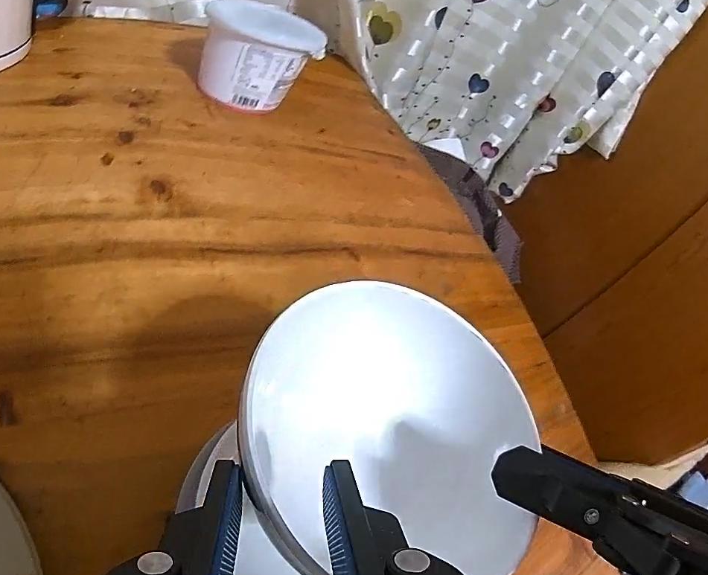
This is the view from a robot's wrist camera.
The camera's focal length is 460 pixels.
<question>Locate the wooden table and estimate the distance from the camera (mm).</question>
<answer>(59,246), 231 mm</answer>
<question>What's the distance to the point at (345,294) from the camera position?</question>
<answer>Estimated at 156 mm.</answer>
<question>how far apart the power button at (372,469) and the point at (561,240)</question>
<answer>There isn't a power button in this view.</answer>
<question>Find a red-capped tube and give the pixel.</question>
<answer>I don't see any red-capped tube in this image.</answer>
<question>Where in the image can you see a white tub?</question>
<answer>(257,56)</answer>
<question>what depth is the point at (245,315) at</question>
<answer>Approximately 268 mm.</answer>
